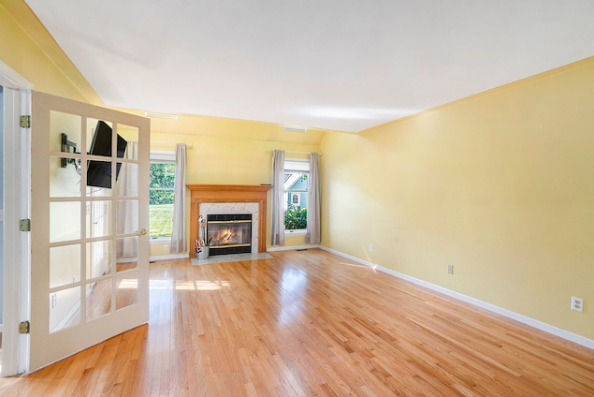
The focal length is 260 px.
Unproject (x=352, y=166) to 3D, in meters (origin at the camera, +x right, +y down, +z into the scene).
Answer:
(1.15, -0.67, 5.48)

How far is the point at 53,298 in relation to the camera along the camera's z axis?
7.54 feet

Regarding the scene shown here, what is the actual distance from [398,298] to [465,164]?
1.94 metres

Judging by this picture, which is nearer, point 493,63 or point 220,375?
point 220,375

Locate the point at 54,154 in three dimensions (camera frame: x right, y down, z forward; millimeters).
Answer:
(-1885, -338, 2047)

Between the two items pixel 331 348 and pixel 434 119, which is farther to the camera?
pixel 434 119

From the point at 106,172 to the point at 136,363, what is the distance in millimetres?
1721

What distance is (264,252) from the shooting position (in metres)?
5.94

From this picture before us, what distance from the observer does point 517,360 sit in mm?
2185

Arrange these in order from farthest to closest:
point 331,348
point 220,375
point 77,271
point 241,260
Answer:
point 241,260 > point 77,271 > point 331,348 > point 220,375

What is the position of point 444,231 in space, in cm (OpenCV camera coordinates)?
(204, 46, 363)

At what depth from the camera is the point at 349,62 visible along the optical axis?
2.35 m

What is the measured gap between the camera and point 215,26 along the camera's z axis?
189 cm

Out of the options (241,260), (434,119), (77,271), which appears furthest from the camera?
(241,260)

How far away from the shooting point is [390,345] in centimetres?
236

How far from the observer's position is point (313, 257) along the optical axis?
18.2 ft

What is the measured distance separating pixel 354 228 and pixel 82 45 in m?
4.73

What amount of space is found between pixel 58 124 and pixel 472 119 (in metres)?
4.46

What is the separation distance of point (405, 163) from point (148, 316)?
4010 mm

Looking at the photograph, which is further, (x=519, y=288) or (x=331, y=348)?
(x=519, y=288)

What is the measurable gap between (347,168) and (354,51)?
11.6ft

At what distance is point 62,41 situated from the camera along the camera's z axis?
2.09 m

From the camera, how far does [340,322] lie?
277 centimetres
